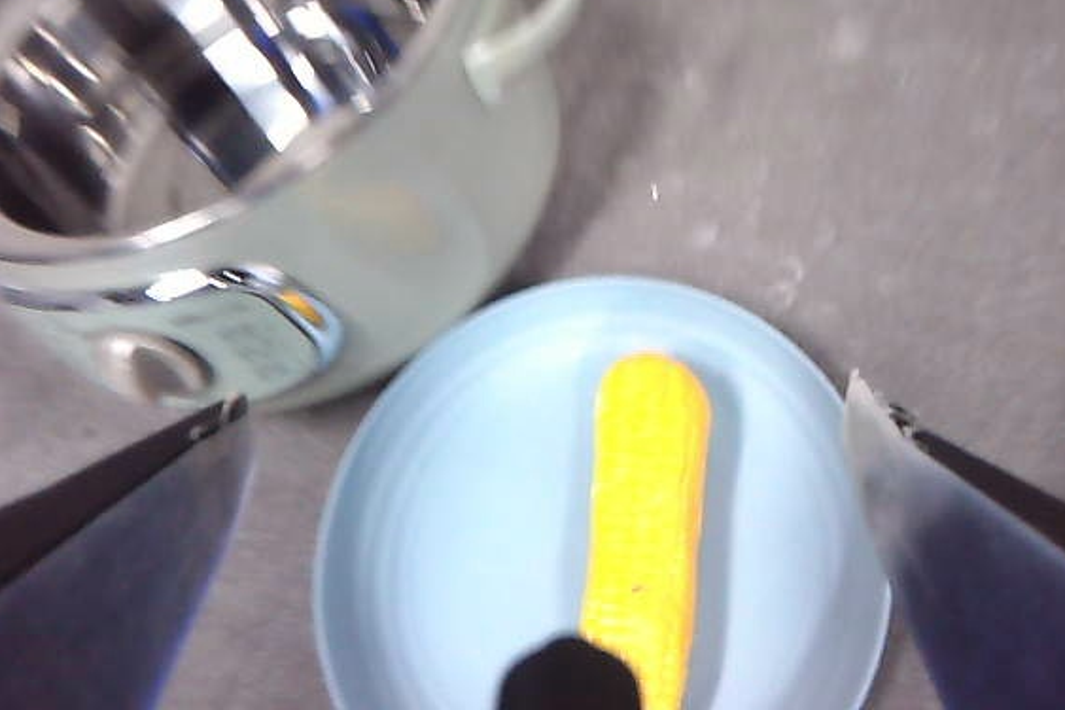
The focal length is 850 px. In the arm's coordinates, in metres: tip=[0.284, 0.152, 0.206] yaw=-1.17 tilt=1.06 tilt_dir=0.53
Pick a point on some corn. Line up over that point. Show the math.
Corn: at (647, 514)
Where the gripper would land: (671, 669)
Error right in the picture: about -0.003 m
Error up in the picture: about 0.045 m
Picture right, in the arm's axes = (cos(yaw), sin(yaw)) = (cos(-1.17), sin(-1.17)) = (0.390, -0.921)
Picture up, in the arm's axes = (-sin(yaw), cos(yaw)) = (0.921, 0.390)
Move = error right * picture right + error up * picture up = -0.003 * (0.390, -0.921) + 0.045 * (0.921, 0.390) = (0.040, 0.020) m
Goal = tip + move = (0.284, 0.152) + (0.040, 0.020) = (0.324, 0.172) m
Distance to move = sqrt(0.040^2 + 0.020^2) = 0.045 m
Already lined up (within 0.02 m)? 0.045 >= 0.02, so no
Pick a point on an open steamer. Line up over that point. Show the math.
Open steamer: at (411, 218)
Where the gripper would land: (671, 669)
Error right in the picture: about -0.076 m
Error up in the picture: about 0.140 m
Picture right, in the arm's axes = (cos(yaw), sin(yaw)) = (cos(-1.17), sin(-1.17)) = (0.390, -0.921)
Picture up, in the arm's axes = (-sin(yaw), cos(yaw)) = (0.921, 0.390)
Move = error right * picture right + error up * picture up = -0.076 * (0.390, -0.921) + 0.140 * (0.921, 0.390) = (0.099, 0.125) m
Goal = tip + move = (0.284, 0.152) + (0.099, 0.125) = (0.383, 0.277) m
Distance to move = sqrt(0.099^2 + 0.125^2) = 0.159 m
Already lined up (within 0.02 m)? 0.159 >= 0.02, so no
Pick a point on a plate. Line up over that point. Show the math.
Plate: at (430, 559)
Where the gripper would land: (671, 669)
Error right in the picture: about -0.090 m
Error up in the picture: about 0.049 m
Picture right, in the arm's axes = (cos(yaw), sin(yaw)) = (cos(-1.17), sin(-1.17)) = (0.390, -0.921)
Picture up, in the arm's axes = (-sin(yaw), cos(yaw)) = (0.921, 0.390)
Move = error right * picture right + error up * picture up = -0.090 * (0.390, -0.921) + 0.049 * (0.921, 0.390) = (0.010, 0.102) m
Goal = tip + move = (0.284, 0.152) + (0.010, 0.102) = (0.294, 0.254) m
Distance to move = sqrt(0.010^2 + 0.102^2) = 0.102 m
Already lined up (within 0.02 m)? 0.102 >= 0.02, so no
